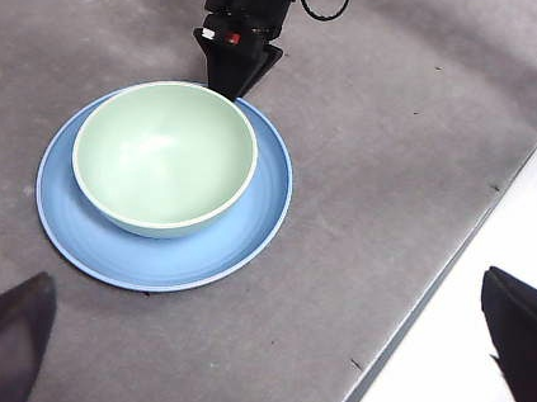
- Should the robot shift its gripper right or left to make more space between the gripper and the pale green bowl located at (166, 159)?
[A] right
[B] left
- [A]
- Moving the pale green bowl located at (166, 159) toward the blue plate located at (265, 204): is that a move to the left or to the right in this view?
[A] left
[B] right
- [B]
